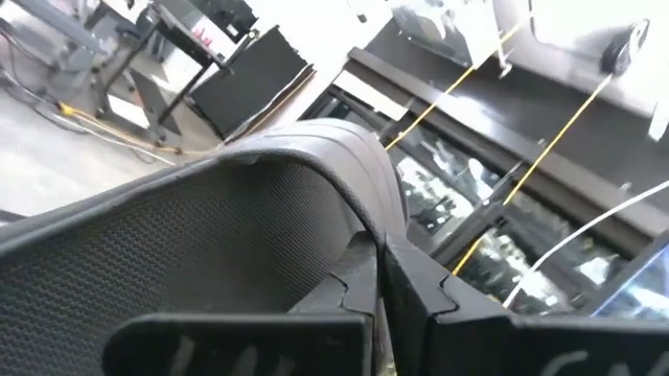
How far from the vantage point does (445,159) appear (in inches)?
138.23

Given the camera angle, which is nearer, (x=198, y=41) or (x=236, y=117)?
(x=198, y=41)

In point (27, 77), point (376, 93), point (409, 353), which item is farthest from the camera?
point (376, 93)

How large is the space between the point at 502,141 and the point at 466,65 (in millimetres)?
1053

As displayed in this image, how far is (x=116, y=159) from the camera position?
2.461m

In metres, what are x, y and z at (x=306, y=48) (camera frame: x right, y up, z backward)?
(-0.383, 1.771, -4.186)

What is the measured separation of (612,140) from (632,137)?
130 mm

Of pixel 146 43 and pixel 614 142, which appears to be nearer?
pixel 614 142

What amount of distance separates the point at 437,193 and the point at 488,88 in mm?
1210

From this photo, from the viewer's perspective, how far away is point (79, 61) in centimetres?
247.3

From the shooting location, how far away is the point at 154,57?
13.484 ft

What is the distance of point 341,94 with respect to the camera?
427.4 centimetres

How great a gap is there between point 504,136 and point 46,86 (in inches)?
144.39

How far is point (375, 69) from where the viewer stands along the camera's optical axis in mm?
4147

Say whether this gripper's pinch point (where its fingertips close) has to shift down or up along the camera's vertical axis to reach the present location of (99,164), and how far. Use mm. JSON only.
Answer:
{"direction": "up", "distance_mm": 200}

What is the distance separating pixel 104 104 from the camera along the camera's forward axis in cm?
277.9

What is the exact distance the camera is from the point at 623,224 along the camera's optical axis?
238.1 centimetres

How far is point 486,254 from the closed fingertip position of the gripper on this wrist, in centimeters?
298.3

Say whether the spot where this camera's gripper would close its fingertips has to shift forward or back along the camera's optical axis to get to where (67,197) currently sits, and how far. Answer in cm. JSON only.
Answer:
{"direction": "forward", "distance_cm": 168.9}

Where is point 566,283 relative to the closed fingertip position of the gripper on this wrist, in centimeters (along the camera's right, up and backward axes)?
(166.1, -65.7, -234.5)

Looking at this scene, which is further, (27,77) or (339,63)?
(339,63)

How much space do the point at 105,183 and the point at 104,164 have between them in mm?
227

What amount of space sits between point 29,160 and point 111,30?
145.6 centimetres

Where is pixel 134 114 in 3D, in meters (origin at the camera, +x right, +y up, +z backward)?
(-1.831, 0.694, -3.025)

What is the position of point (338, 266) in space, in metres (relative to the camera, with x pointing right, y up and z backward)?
(0.000, -0.018, -0.080)

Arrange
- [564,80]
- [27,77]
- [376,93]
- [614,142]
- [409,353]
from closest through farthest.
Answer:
1. [409,353]
2. [27,77]
3. [614,142]
4. [564,80]
5. [376,93]

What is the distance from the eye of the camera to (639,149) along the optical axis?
2587 millimetres
